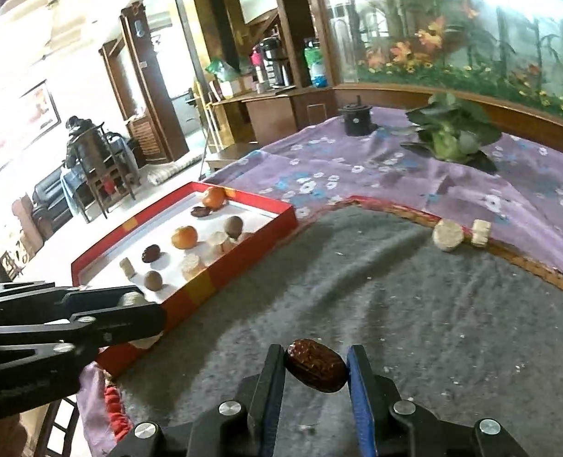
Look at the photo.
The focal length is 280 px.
From the camera's point of view, which is nearer: the spot at [312, 311] or the dark red date at pixel [316, 365]?
dark red date at pixel [316, 365]
I'm trying to figure out how much farther back the spot at [121, 112] is than the spot at [78, 250]. Any idea (millimeters)? Leave out the unit.
1671
how far away is the spot at [276, 331] from the camera in this shot
In millimeters, please. Leave out the unit.
212
Estimate the distance from the camera to the spot at [446, 370]. In millimeters, please. Leave out the unit.
151
Find the real distance, not the image one, between the spot at [121, 112] and the dark red date at pixel [316, 365]. In millimeters, please. Leave out the unit.
5316
Checking: how far is the spot at [212, 152] from my camera right now (millimeters)? Leave out the unit.
2437
Does the gap between the lens and the spot at [303, 299] exceed 100 mm?
Yes.
Please give distance of the spot at [276, 331] from the spot at [212, 152]. In millimeters, please. Leave out the unit.
2434
